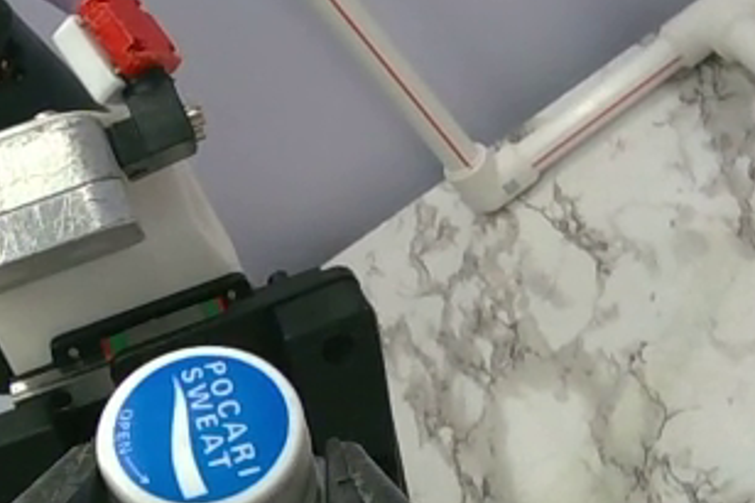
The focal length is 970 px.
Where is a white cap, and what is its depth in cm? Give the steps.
Pixel: (202, 440)
Edge pixels: (114, 498), (309, 449)
Size in the image = sqrt((309 - 114)**2 + (498 - 449)**2) = 201 px
Physical size ~ 2.6 cm
Distance = focal length * physical size / size in the image = 970 * 2.6 / 201 = 12.5 cm
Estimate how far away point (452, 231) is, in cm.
72.2
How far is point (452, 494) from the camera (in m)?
0.585
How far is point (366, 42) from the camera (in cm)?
59.4
